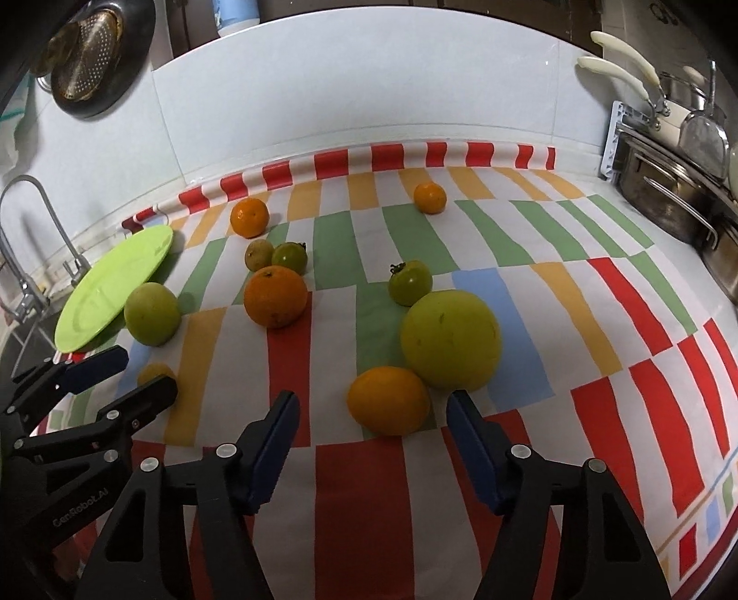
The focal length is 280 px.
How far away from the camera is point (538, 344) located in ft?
0.512

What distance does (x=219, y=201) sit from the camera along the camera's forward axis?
34.6 cm

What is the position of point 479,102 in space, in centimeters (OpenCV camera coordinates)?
(15.2, -30.7, 29.9)

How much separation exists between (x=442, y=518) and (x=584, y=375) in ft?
0.388

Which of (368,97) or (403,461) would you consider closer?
(403,461)

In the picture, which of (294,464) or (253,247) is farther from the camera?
(253,247)

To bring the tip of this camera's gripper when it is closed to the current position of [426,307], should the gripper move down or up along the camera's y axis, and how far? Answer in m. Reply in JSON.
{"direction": "up", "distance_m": 0.041}

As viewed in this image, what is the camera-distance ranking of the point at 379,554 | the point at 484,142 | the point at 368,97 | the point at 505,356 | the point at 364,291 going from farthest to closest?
the point at 484,142 > the point at 368,97 > the point at 364,291 > the point at 505,356 > the point at 379,554

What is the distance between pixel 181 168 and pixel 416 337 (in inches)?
16.78

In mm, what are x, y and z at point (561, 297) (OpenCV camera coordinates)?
(141, -16, 179)

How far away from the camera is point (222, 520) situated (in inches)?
1.82

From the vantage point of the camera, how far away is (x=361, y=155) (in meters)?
0.329

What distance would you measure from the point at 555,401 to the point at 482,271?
0.112 meters

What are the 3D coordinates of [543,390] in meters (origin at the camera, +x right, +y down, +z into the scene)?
(0.096, 0.041, 0.136)

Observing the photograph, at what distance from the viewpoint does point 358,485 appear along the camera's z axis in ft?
0.379

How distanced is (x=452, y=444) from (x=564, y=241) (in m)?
0.225

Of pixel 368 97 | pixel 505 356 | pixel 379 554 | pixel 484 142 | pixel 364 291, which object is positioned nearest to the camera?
pixel 379 554

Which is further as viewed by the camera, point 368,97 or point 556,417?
point 368,97

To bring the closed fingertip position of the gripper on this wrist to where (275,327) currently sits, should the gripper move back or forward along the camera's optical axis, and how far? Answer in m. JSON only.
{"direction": "forward", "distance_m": 0.049}

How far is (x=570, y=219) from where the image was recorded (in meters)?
0.253

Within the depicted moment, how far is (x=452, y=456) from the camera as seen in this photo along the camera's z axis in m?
0.120

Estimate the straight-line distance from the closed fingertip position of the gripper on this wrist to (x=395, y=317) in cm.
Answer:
6.4

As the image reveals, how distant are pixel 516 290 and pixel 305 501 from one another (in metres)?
0.188

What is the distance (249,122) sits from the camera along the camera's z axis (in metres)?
0.289

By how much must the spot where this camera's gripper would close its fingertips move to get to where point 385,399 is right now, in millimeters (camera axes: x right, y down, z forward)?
(4, -2, -13)

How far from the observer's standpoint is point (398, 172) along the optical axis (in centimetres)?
34.4

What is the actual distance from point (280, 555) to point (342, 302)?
0.158 metres
